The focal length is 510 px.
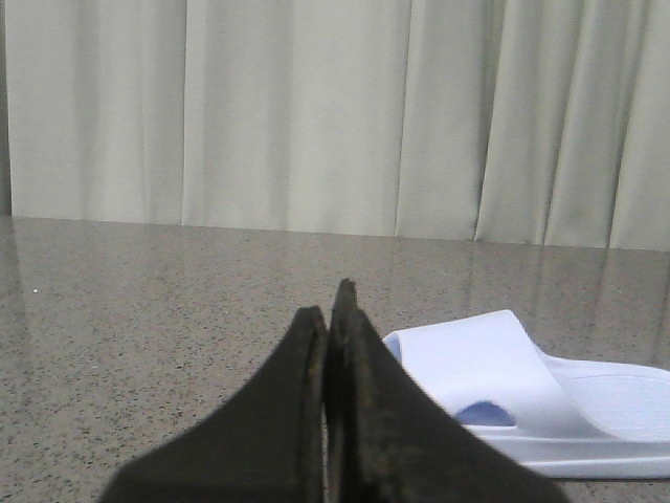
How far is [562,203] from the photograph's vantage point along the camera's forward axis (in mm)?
752

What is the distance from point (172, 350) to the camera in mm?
389

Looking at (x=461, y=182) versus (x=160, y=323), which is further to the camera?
(x=461, y=182)

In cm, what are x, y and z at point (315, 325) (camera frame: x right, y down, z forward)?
(-0.4, 2.1, 11.3)

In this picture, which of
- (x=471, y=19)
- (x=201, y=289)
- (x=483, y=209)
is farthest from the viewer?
(x=483, y=209)

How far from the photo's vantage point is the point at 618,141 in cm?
74.7

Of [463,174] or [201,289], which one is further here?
[463,174]

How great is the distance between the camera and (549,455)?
26.7cm

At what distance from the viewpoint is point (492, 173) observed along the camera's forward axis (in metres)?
0.73

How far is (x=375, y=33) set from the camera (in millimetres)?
702

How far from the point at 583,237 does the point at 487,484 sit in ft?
2.59

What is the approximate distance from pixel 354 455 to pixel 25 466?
0.26 metres

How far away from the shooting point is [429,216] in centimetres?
76.1

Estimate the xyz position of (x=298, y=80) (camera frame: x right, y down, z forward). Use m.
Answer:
(-0.052, -0.207, 0.722)

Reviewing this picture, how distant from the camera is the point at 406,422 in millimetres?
73

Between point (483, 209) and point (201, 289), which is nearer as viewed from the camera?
point (201, 289)

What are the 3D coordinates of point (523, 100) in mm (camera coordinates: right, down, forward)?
(258, -175, 707)

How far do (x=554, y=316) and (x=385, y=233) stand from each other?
319mm

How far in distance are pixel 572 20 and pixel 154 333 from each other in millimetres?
652

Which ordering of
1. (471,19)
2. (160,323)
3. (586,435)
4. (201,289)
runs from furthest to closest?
1. (471,19)
2. (201,289)
3. (160,323)
4. (586,435)

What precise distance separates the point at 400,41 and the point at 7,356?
0.58 meters

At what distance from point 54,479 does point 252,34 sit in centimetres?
60.2

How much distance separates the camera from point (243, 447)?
6.3cm
